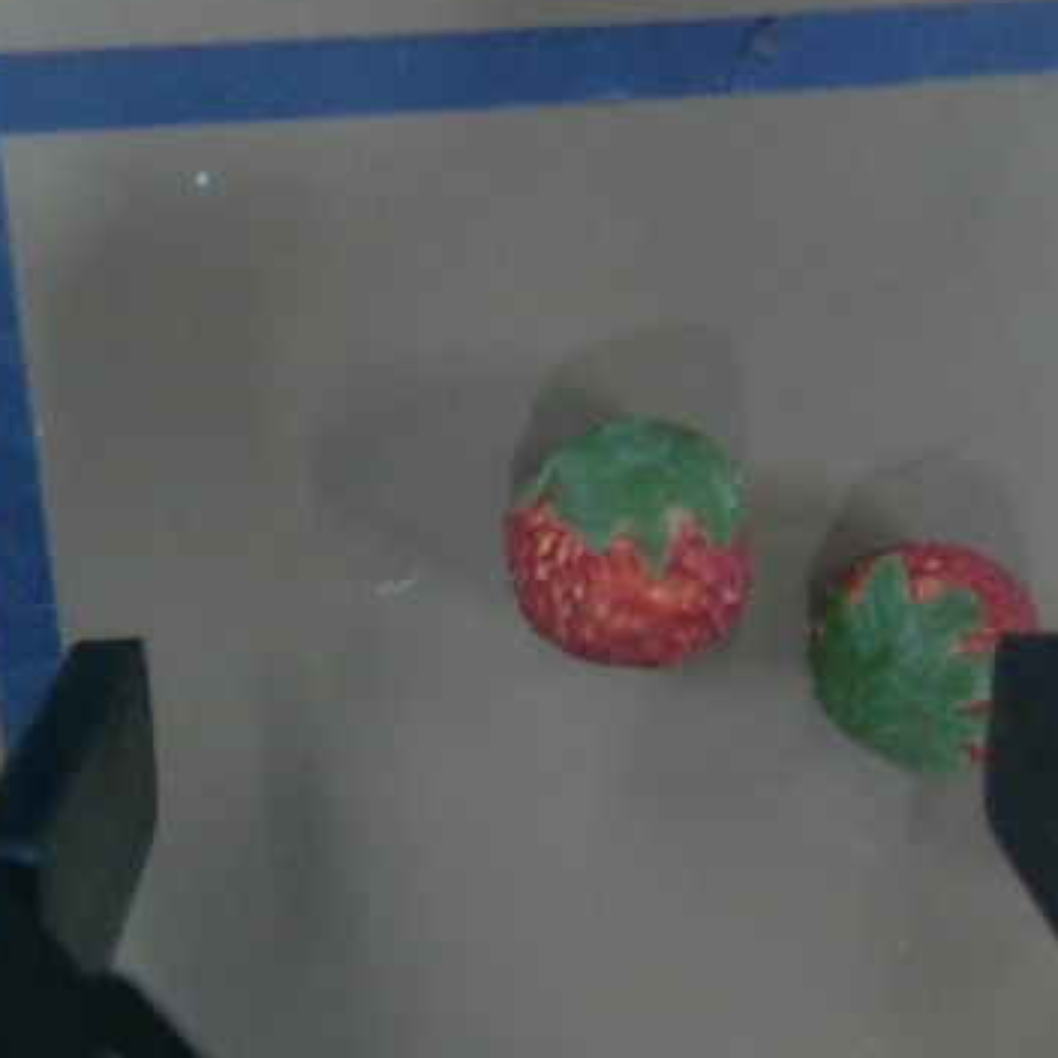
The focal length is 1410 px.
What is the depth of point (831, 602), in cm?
19.9
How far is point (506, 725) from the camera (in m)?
0.21
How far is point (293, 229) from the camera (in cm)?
17.7
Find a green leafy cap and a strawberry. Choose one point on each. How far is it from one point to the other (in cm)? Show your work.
Green leafy cap: at (638, 476), depth ≈ 17.4 cm
Strawberry: at (626, 536), depth ≈ 17.1 cm
Offset in the image plane ≈ 0.7 cm
Depth offset = 17.4 - 17.1 = 0.3 cm
Straight-line distance = √(offset in the image plane² + depth offset²) = √(0.7² + 0.3²) = 0.8 cm
